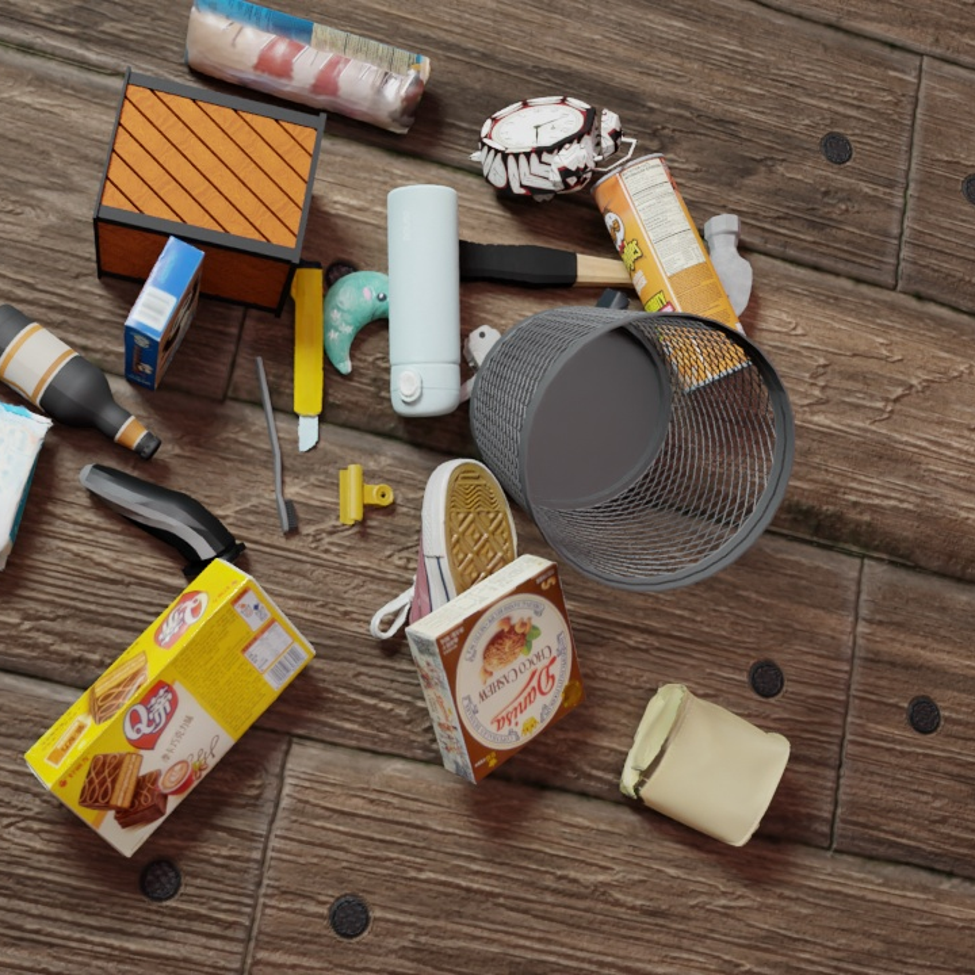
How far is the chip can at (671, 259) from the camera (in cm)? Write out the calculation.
Edge pixels: (617, 166), (721, 376)
True size parallel to the image plane ≈ 22.1 cm
Apparent size = √((721 - 617)² + (376 - 166)²) = 234 px
Focal length ≈ 1240 px
Distance = focal length × true size / apparent size = 1240 × 22.1 / 234 = 117.1 cm
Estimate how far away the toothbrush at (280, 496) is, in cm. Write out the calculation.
Edge pixels: (258, 358), (291, 534)
True size parallel to the image plane ≈ 16.4 cm
Apparent size = √((291 - 258)² + (534 - 358)²) = 179 px
Distance = focal length × true size / apparent size = 1240 × 16.4 / 179 = 113.6 cm
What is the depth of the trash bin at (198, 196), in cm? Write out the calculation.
Edge pixels: (104, 169), (308, 215)
True size parallel to the image plane ≈ 18.7 cm
Apparent size = √((308 - 104)² + (215 - 169)²) = 209 px
Distance = focal length × true size / apparent size = 1240 × 18.7 / 209 = 110.9 cm
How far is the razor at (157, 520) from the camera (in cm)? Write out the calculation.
Edge pixels: (88, 464), (205, 567)
True size parallel to the image plane ≈ 13.7 cm
Apparent size = √((205 - 88)² + (567 - 464)²) = 156 px
Distance = focal length × true size / apparent size = 1240 × 13.7 / 156 = 108.9 cm
